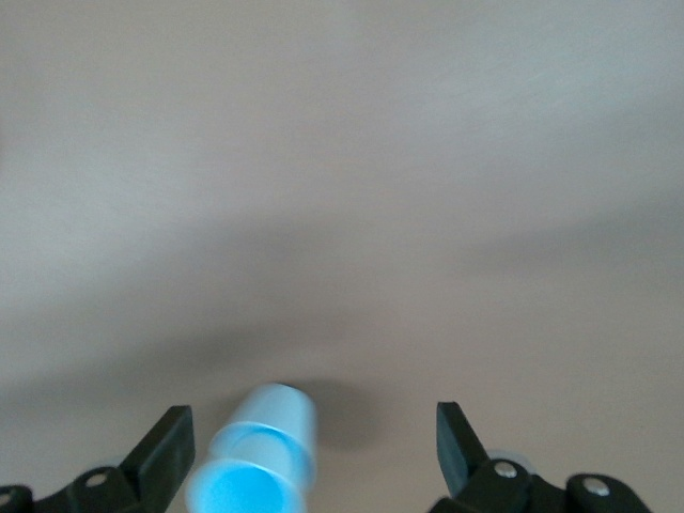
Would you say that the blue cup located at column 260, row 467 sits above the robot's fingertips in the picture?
No.
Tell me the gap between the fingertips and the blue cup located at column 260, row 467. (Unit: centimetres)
From the fingertips, the distance to the blue cup located at column 260, row 467 comes to 14.3 cm.
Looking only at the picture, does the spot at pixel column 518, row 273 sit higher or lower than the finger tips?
In the picture, the spot at pixel column 518, row 273 appears higher than the finger tips.
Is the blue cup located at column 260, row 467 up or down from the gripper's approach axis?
For pointing at the blue cup located at column 260, row 467, the required vertical shift in the tool frame is down.
